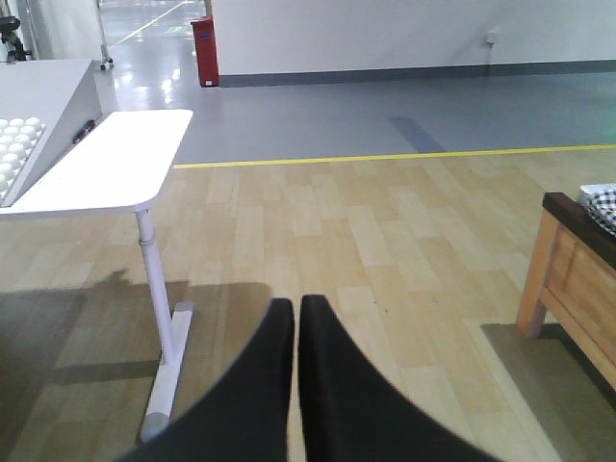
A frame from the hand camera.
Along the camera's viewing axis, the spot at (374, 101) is 3.76 meters out.
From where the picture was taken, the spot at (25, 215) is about 0.80 meters away.
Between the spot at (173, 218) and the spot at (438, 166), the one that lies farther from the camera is the spot at (438, 166).
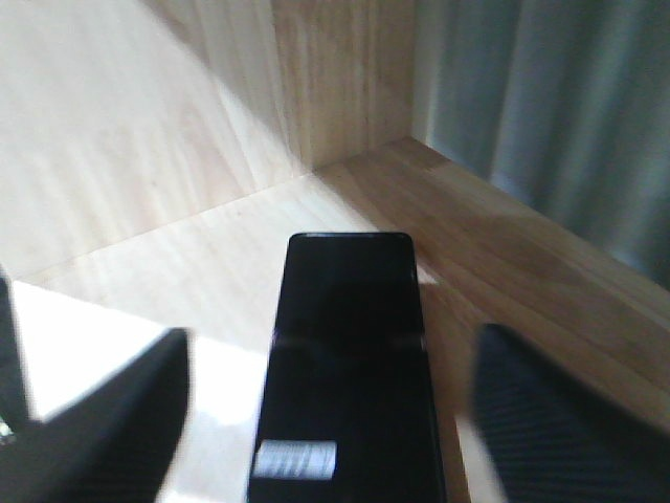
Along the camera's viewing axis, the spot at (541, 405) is 0.08 meters out.
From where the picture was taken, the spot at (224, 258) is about 0.32 meters away.
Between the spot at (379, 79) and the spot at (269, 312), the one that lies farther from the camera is the spot at (379, 79).
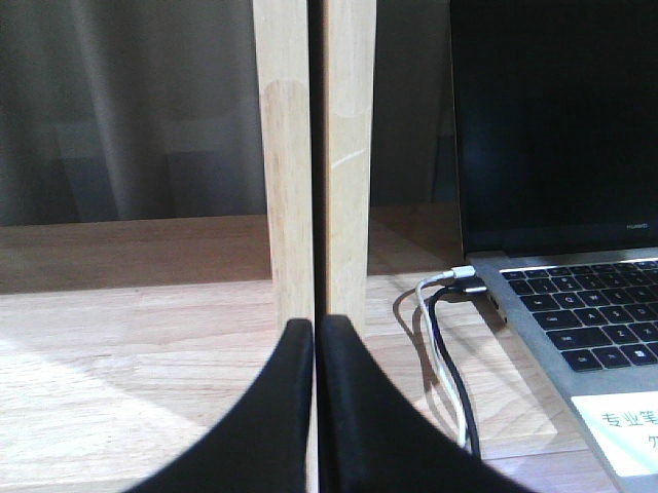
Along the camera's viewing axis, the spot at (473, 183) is 0.43 meters out.
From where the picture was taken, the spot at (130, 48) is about 0.54 meters away.
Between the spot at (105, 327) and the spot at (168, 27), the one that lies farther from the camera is the spot at (168, 27).
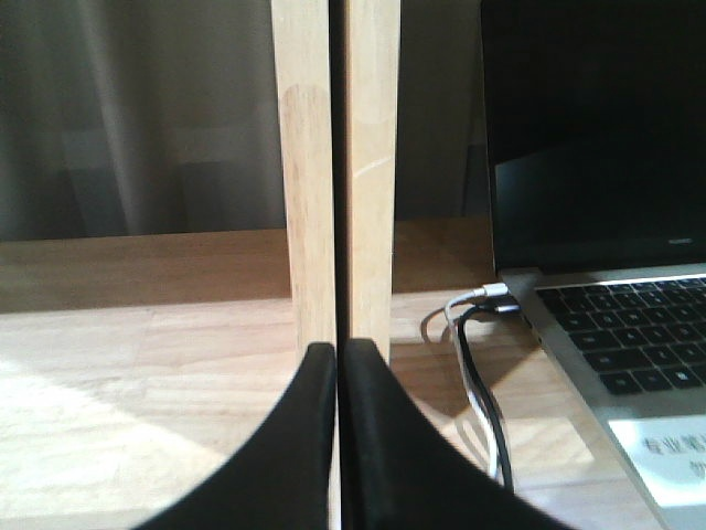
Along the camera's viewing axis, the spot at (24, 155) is 0.59 meters out.
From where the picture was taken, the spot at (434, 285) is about 0.44 meters away.
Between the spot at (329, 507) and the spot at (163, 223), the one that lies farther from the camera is the spot at (163, 223).
